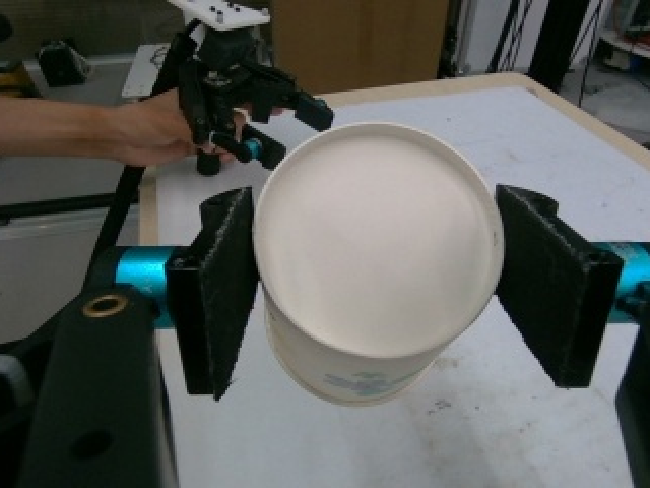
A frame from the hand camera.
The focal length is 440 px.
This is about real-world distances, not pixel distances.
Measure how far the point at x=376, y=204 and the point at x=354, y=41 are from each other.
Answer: 1.96 metres.
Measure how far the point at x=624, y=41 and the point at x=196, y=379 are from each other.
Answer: 3.20 metres.
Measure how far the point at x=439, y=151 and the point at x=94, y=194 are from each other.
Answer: 1.77 metres.
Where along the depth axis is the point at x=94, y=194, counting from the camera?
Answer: 1.63 metres.
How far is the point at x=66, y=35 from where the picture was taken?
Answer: 2.70 metres.
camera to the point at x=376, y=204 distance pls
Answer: 0.10 metres.
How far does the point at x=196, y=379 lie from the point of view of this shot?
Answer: 0.08 metres.
